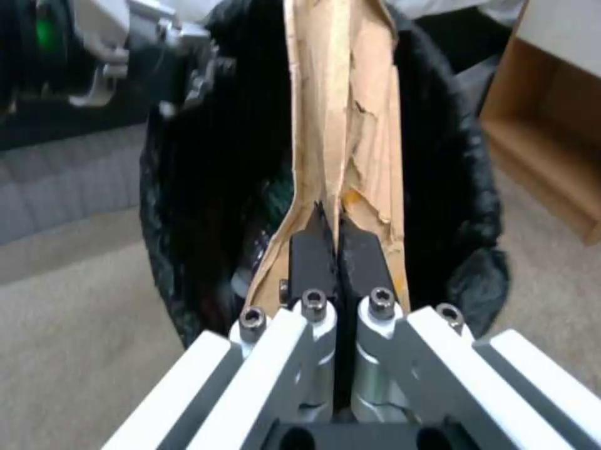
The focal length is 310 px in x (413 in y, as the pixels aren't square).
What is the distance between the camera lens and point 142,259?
2.128 ft

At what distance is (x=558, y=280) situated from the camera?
2.315 ft

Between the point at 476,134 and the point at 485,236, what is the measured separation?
6.2 centimetres

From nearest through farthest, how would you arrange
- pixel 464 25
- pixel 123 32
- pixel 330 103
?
pixel 330 103 < pixel 123 32 < pixel 464 25

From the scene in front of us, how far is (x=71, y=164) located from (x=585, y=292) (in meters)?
1.138

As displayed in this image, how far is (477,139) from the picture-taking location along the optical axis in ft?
0.767

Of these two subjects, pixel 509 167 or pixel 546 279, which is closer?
pixel 546 279

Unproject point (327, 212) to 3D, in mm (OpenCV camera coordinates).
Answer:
(12, -5, 135)

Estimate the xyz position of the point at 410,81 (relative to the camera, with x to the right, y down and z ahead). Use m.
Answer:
(0.096, -0.095, 0.266)

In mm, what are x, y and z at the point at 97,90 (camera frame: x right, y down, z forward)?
(-121, -61, 179)

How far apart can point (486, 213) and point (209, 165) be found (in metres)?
0.223

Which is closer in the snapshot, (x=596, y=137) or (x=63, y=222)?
(x=63, y=222)

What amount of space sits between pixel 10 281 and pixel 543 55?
4.717 ft

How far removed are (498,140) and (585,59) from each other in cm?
25.1

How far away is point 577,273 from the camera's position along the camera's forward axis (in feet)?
2.371

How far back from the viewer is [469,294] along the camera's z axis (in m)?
0.209

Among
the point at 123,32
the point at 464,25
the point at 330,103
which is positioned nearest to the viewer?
the point at 330,103

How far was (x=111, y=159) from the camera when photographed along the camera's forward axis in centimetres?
64.2

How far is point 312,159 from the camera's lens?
0.150m

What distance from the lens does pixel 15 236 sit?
2.095 ft

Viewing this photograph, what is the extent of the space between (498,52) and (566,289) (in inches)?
22.25

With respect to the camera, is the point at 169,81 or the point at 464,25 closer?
the point at 169,81

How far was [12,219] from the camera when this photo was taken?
61.5 cm
